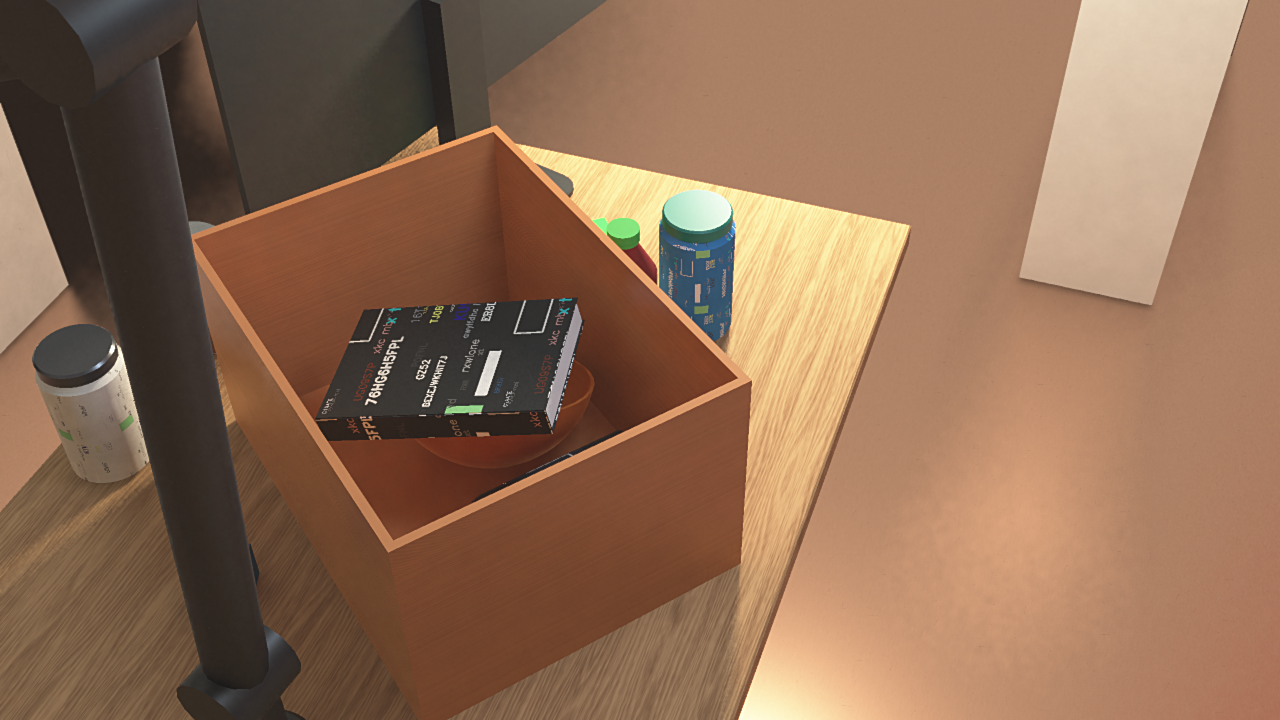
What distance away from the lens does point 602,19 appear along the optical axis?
3.444 metres

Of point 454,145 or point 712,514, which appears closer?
point 712,514

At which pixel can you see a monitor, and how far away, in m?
(360,80), 1.348 m

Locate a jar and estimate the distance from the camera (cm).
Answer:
(699, 258), 134.1 cm

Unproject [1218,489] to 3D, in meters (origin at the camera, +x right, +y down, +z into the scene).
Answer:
(0.949, 0.212, 2.352)

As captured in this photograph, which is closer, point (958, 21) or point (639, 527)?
point (639, 527)

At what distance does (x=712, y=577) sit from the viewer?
47.80 inches

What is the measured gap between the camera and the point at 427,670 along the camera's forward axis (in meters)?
1.065

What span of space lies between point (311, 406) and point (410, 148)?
42.6cm

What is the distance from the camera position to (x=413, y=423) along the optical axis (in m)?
1.157

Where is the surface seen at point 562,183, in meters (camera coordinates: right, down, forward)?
(-0.087, -0.197, 1.603)

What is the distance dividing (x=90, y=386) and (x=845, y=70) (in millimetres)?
2357

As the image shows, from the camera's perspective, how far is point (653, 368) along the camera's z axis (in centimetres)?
120.6

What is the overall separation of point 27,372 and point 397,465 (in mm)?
1548

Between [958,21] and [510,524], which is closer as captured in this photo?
[510,524]

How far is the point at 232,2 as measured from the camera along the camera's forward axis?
1177 mm

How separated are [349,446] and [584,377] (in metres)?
0.228

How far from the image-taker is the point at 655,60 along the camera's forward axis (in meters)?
3.310

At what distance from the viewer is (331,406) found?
118.0 cm
